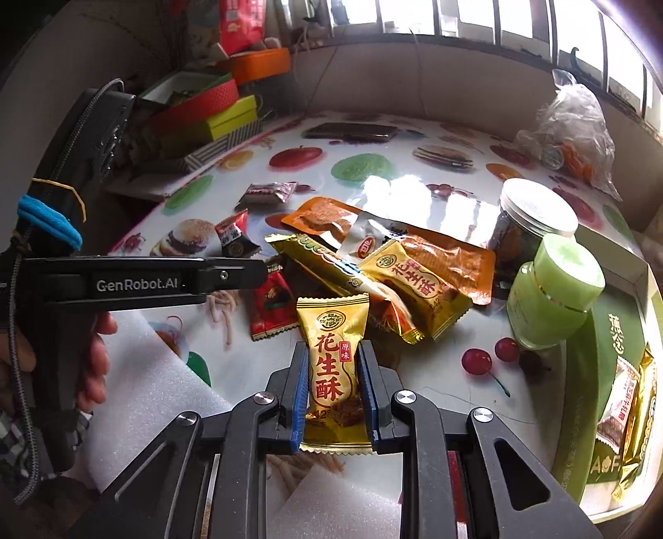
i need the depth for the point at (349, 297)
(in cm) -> The point at (349, 297) sits about 13.6 cm away.
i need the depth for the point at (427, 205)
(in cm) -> The point at (427, 205) sits about 23.8 cm away.
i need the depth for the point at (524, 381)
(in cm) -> The point at (524, 381) sits about 11.6 cm away.
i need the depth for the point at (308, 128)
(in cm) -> The point at (308, 128) sits about 46.3 cm away.
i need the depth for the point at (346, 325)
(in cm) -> The point at (346, 325) sits about 12.0 cm away.
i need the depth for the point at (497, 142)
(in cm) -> The point at (497, 142) sits about 36.8 cm away.
